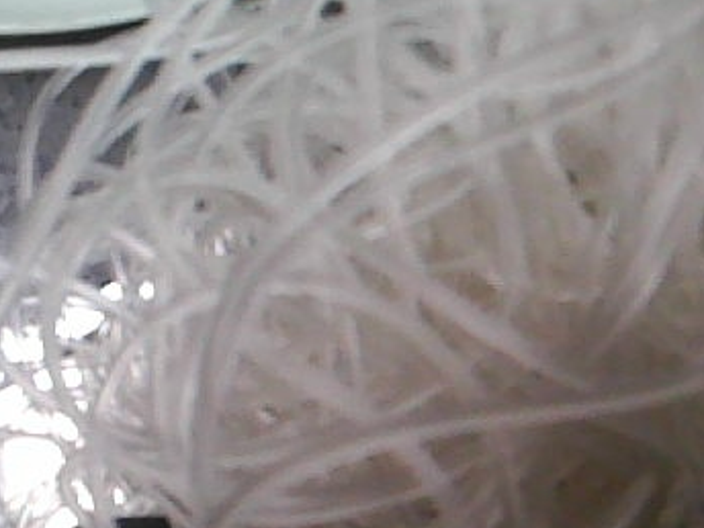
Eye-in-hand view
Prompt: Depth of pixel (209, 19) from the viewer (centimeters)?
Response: 15.8 centimeters

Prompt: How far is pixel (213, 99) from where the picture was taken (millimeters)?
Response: 126 millimeters

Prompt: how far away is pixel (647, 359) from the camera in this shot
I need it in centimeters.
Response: 10.9 centimeters

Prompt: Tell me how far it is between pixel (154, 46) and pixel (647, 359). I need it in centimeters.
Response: 10.1 centimeters

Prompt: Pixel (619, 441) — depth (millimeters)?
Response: 99 millimeters

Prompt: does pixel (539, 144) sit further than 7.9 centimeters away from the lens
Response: Yes

